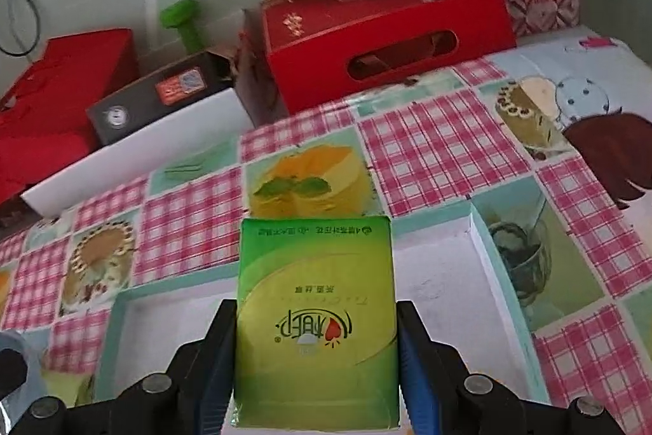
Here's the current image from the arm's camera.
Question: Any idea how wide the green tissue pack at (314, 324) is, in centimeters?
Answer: Somewhere near 4.3 cm.

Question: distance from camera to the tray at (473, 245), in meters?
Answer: 0.247 m or so.

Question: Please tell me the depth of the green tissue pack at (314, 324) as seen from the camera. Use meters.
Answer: Roughly 0.101 m.

